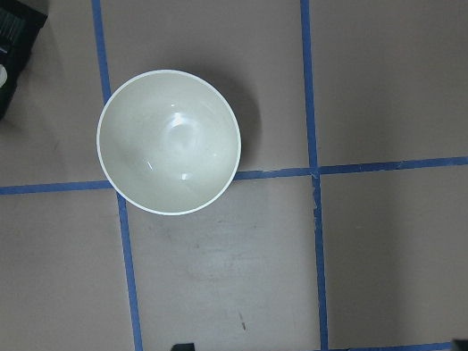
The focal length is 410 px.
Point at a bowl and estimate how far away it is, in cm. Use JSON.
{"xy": [170, 133], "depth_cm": 49.5}
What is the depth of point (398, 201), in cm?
50.7
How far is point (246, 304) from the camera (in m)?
0.528
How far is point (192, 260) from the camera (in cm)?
52.0
